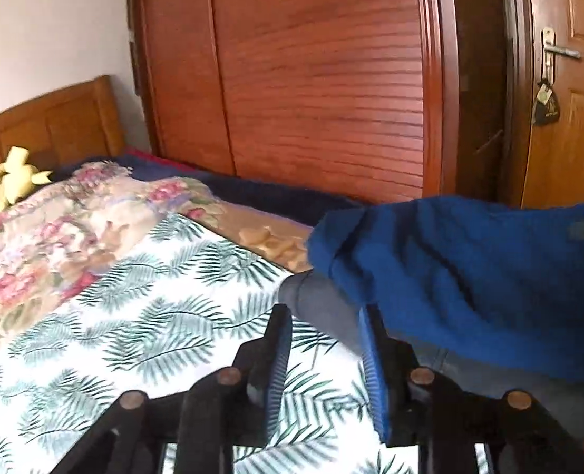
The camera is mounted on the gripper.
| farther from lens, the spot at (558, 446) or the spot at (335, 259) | the spot at (335, 259) |
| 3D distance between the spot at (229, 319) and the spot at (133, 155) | 134 cm |
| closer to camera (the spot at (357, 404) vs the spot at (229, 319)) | the spot at (357, 404) |
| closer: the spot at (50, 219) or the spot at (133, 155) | the spot at (50, 219) |
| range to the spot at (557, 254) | 25 cm |
